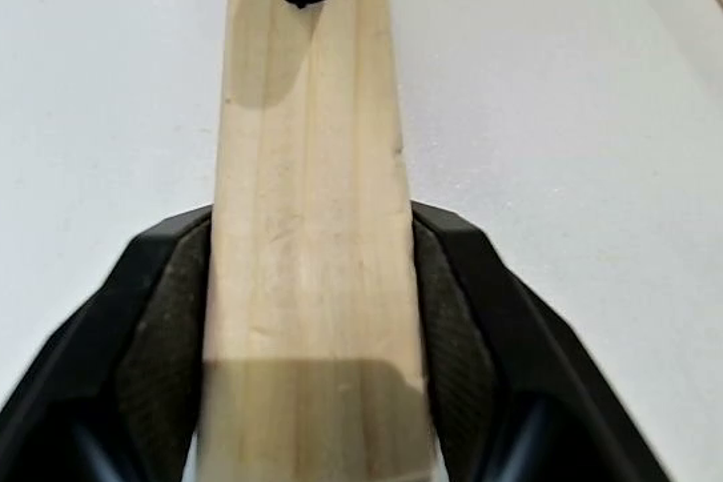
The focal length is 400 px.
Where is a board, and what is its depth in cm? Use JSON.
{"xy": [313, 414], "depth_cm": 7.0}
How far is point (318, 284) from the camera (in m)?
0.08
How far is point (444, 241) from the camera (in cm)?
7.2
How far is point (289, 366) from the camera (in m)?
0.07
